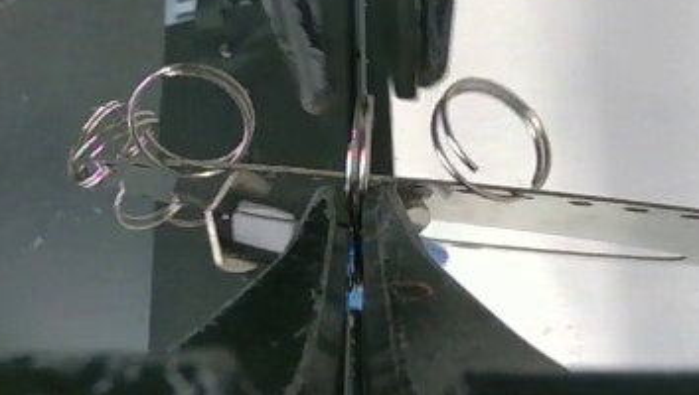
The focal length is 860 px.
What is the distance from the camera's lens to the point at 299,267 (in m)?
0.106

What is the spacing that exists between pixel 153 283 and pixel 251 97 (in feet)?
0.390

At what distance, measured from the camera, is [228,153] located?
48.0 centimetres

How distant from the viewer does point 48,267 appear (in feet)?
1.750

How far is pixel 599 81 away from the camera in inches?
15.27

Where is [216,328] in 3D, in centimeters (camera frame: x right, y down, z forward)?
(-1.4, 1.3, 8.9)

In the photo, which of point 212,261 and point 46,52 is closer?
point 212,261

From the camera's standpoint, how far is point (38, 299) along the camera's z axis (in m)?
0.533

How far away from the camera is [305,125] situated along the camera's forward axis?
45.8cm

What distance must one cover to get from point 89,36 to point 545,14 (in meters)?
0.304

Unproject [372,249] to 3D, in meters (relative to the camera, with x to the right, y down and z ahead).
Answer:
(0.003, 0.007, 0.115)

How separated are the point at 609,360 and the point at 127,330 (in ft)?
0.876

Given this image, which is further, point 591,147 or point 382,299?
point 591,147

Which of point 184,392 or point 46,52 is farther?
point 46,52

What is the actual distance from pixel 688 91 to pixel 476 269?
12.4 cm

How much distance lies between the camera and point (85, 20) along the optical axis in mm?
557

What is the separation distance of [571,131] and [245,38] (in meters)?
0.199

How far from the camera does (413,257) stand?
110 millimetres

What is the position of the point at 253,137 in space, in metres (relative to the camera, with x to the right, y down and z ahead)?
(-0.053, -0.034, 0.473)

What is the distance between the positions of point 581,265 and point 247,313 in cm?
30.9

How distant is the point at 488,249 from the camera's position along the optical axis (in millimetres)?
401

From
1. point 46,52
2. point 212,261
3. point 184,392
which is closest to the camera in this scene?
point 184,392

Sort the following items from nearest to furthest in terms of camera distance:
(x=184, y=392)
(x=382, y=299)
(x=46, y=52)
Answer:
(x=184, y=392) → (x=382, y=299) → (x=46, y=52)
